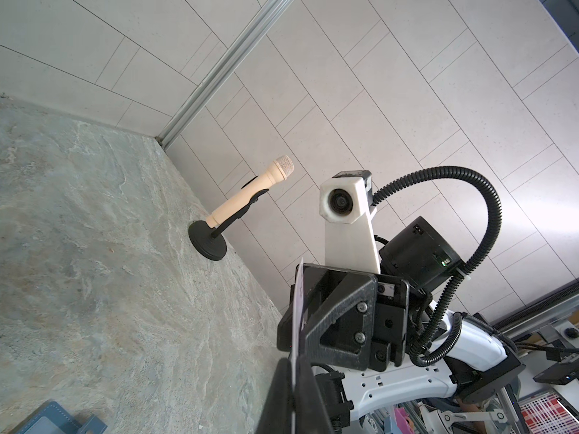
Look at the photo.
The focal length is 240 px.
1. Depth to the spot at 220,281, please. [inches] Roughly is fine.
23 inches.
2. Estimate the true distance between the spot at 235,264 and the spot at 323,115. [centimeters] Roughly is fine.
47 centimeters.
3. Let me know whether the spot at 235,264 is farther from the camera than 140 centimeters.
No.
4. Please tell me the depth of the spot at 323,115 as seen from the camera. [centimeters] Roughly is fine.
71 centimeters.
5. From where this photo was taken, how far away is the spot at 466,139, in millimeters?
632 millimeters.
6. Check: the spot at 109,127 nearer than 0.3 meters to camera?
No.
